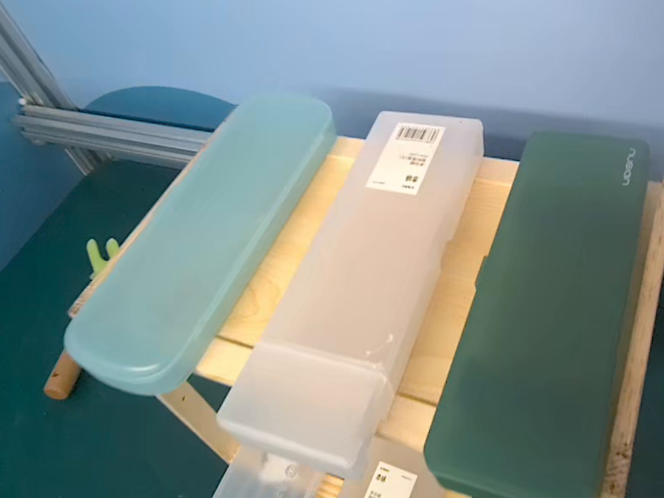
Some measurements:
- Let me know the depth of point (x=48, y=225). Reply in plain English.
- Depth: 33.0 inches.
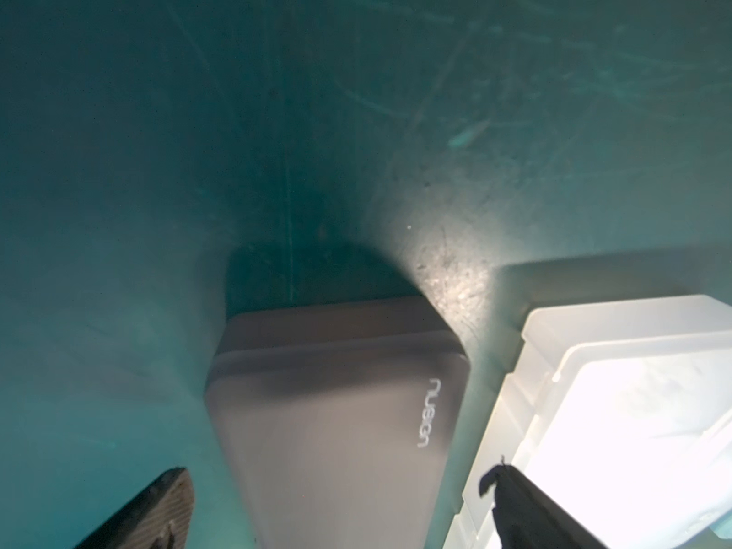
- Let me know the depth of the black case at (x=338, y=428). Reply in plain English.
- Depth: 3.3 inches.
